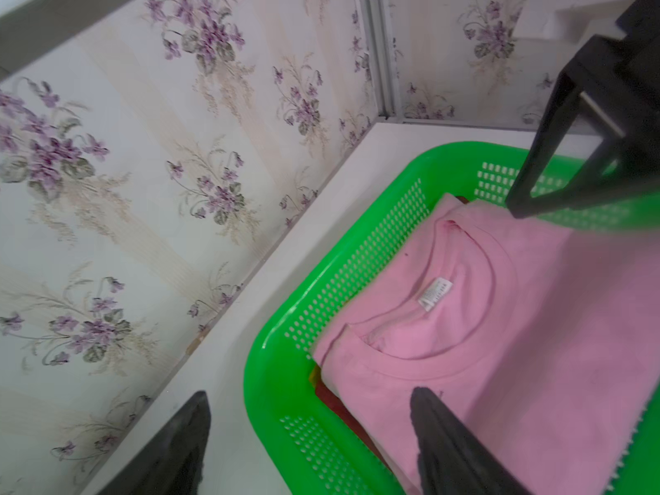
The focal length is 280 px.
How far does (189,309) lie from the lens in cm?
41.9

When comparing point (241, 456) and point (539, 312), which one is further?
point (241, 456)

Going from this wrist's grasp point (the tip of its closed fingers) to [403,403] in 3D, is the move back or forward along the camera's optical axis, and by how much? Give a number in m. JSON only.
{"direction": "forward", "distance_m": 0.154}

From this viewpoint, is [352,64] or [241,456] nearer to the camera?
[241,456]

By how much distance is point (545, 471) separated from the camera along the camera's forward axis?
187 millimetres

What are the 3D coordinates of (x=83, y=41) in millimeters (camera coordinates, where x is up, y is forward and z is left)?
(191, 258, 244)

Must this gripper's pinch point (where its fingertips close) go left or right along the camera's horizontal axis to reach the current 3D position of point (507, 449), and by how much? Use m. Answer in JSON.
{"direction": "right", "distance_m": 0.127}

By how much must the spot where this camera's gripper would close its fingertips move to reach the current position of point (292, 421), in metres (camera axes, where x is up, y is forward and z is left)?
(-0.099, 0.157, 0.029)

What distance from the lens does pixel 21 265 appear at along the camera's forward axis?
0.866ft

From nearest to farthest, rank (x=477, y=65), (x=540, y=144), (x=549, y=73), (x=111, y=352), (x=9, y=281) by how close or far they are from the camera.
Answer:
1. (x=540, y=144)
2. (x=9, y=281)
3. (x=111, y=352)
4. (x=549, y=73)
5. (x=477, y=65)

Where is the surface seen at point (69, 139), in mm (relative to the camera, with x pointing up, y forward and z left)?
(105, 269, 269)

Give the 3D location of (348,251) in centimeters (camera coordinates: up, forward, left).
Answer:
(-0.4, 31.4, -2.0)

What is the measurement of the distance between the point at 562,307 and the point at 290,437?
10.02 inches

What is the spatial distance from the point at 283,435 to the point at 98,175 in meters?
0.318

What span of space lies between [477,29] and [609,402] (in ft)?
1.747

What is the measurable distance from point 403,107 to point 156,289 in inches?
24.51

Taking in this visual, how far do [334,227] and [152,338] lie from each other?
316mm

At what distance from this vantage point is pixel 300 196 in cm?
53.9

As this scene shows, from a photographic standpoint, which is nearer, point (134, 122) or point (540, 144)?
point (540, 144)

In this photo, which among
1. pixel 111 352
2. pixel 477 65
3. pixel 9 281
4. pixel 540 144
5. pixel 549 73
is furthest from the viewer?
pixel 477 65

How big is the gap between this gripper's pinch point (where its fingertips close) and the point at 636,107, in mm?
172

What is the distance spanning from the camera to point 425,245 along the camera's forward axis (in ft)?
1.092

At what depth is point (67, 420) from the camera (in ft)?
1.077

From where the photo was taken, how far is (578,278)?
0.866ft

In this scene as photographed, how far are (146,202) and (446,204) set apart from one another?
37.7 centimetres

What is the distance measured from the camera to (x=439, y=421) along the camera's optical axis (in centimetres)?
7.9

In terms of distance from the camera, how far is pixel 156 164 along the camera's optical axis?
1.102ft
